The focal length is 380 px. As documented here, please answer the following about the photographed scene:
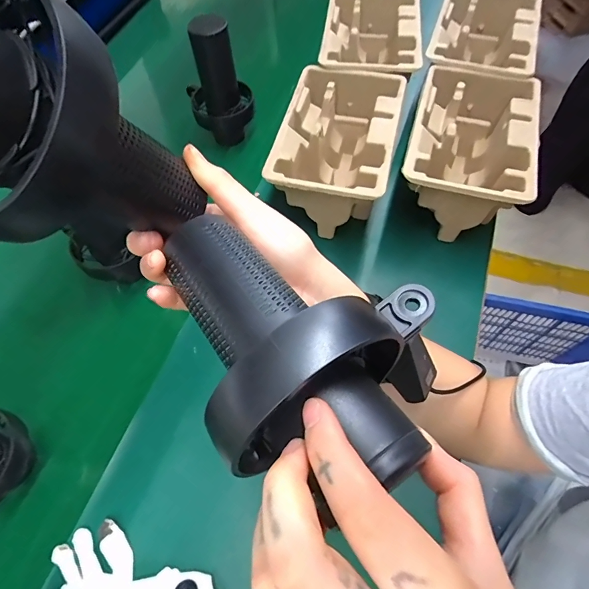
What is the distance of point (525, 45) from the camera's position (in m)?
0.533

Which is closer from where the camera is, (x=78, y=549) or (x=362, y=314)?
(x=362, y=314)

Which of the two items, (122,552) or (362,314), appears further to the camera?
(122,552)

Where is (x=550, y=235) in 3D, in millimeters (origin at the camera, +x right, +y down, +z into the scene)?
(1039, -236, 1558)

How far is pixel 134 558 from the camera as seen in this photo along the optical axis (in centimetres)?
35.2

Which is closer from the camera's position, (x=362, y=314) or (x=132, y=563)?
(x=362, y=314)

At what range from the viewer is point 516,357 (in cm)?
109.7

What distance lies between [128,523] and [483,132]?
65.1cm

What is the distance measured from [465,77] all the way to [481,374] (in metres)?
0.420

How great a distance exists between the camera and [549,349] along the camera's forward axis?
1.030 metres

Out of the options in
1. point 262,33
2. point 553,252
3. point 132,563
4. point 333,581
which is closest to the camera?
point 333,581

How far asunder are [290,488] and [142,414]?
12.87 inches

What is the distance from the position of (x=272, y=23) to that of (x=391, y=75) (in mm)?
1179

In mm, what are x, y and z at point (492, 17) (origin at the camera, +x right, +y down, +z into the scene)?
(313, -438, 616)

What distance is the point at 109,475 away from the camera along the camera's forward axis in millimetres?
384

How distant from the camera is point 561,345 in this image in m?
1.006

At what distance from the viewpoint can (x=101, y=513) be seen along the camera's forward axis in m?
0.371

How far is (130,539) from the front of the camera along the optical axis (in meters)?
0.361

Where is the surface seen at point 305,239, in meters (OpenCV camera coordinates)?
(0.007, -0.037, 0.260)

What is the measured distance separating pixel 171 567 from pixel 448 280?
17.77 inches

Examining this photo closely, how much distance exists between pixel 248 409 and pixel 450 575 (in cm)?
8.7

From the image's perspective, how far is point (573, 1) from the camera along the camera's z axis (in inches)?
43.07

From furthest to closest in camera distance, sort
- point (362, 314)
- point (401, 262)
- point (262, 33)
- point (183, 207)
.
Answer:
point (262, 33) → point (401, 262) → point (183, 207) → point (362, 314)
